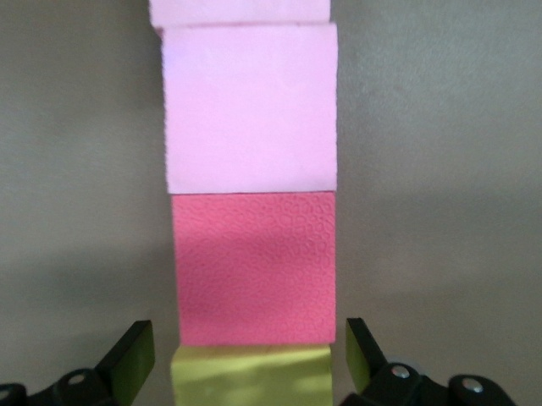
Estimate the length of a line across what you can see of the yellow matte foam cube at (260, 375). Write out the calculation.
True span ~ 6.4 cm
Edges: (171, 375), (331, 375)
Apparent span = 331 - 171 = 160 px
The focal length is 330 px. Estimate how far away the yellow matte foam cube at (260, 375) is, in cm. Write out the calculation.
Depth = focal length * true span / apparent span = 330 * 6.4 / 160 = 13.2 cm
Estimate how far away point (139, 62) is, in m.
0.167
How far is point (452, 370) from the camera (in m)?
0.186
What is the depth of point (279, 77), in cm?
11.7
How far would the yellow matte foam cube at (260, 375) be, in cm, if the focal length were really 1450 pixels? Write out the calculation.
Depth = focal length * true span / apparent span = 1450 * 6.4 / 160 = 58.0 cm
